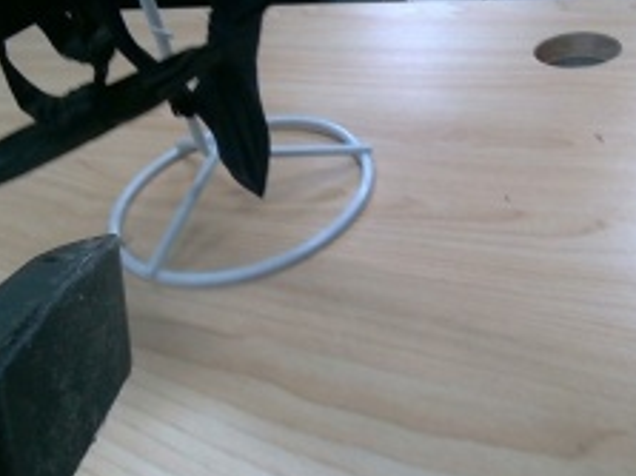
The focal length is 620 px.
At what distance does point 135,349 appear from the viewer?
0.825 ft

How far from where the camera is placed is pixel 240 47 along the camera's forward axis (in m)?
0.22

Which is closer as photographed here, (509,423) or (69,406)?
(69,406)

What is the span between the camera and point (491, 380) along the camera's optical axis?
20.3 centimetres

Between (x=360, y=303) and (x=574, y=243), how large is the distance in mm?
88

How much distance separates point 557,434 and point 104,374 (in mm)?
146

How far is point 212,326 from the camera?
0.25 m

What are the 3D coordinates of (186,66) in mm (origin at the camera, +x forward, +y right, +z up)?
(214, -45, 59)

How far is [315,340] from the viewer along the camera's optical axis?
0.23 meters

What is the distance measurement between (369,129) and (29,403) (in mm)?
291

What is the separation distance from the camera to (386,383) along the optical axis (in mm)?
212

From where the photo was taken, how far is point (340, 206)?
0.29 meters

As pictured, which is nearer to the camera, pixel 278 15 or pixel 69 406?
pixel 69 406

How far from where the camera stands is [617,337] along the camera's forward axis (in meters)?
0.20

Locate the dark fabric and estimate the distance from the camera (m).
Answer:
[229, 21], 0.213 m

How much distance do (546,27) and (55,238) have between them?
324 mm

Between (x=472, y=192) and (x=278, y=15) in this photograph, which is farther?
(x=278, y=15)

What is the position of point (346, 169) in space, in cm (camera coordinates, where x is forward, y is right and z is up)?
(31.8, 1.5, 3.5)
